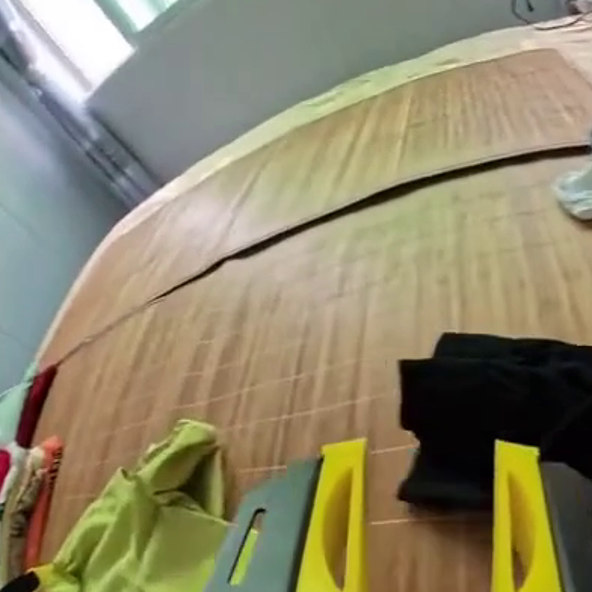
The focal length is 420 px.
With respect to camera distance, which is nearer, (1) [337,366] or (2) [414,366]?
(2) [414,366]

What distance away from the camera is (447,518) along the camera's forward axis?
0.27 meters

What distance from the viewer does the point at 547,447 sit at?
23.3 cm

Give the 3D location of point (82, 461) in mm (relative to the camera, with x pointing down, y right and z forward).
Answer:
(266, -422, 740)

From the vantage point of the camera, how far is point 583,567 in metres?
0.05

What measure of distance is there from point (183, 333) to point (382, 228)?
0.38 meters

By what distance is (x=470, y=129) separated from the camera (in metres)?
0.71

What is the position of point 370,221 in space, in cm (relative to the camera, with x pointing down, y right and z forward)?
(-11.4, 10.6, 64.8)

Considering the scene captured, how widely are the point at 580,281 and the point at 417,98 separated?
0.75 metres

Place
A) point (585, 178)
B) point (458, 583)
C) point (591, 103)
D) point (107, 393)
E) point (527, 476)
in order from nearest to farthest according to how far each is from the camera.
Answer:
point (527, 476) < point (458, 583) < point (585, 178) < point (591, 103) < point (107, 393)

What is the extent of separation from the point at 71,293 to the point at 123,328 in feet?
2.80

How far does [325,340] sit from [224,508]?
22.4 centimetres

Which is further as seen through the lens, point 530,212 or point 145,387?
point 145,387

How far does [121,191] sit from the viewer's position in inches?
105.35

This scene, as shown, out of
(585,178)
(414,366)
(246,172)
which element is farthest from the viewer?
(246,172)

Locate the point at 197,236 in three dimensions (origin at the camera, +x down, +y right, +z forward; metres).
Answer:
(-0.152, -0.241, 1.078)

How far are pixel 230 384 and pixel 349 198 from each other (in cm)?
36.2

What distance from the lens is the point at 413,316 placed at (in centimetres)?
45.6

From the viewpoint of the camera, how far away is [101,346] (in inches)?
40.32

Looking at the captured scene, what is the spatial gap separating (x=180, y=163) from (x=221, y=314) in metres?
2.13

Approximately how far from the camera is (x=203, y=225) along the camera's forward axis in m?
1.11

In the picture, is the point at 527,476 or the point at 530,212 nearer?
the point at 527,476

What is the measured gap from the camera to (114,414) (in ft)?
2.48
